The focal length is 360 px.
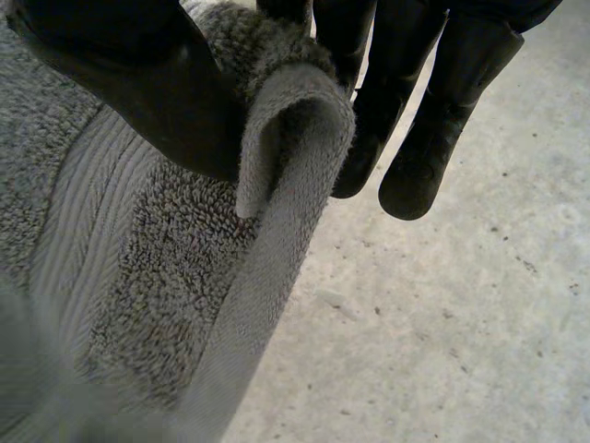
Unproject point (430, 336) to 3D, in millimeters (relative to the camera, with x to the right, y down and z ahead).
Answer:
(207, 175, 539)

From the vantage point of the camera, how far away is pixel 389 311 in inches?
21.78

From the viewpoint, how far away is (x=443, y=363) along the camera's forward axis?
523 mm

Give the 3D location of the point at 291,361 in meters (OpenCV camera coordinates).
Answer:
(0.000, 0.204, 0.519)

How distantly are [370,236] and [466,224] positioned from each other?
17.0 cm

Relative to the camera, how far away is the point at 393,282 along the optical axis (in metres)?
0.57

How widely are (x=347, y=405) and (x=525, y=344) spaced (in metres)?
0.28

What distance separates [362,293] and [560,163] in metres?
0.46

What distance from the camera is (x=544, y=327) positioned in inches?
21.52

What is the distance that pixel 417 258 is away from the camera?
1.933 feet

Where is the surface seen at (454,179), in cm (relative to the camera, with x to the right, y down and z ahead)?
(29.2, -7.0, 65.1)

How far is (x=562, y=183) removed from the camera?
65.0cm

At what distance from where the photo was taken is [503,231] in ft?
2.01

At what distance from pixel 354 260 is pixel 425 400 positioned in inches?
8.66

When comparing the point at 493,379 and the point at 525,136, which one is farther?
the point at 525,136

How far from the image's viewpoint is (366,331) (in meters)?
0.54

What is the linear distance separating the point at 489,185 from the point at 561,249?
0.15m

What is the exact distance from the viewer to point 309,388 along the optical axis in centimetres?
50.4

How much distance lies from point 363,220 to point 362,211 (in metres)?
0.02
